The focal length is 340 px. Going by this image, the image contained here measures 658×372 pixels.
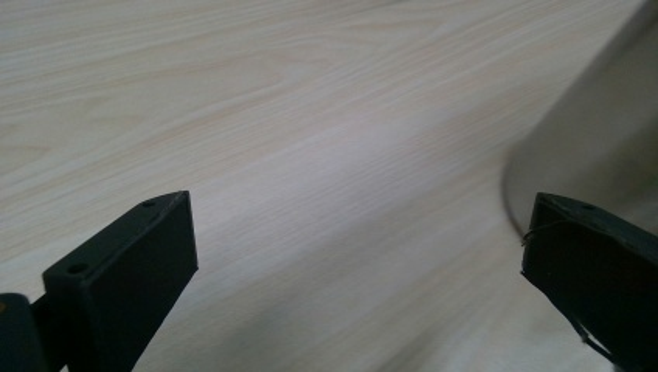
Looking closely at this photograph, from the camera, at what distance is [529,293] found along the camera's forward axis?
132mm

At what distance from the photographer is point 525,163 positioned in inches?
5.85

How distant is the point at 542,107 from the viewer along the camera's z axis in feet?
0.636
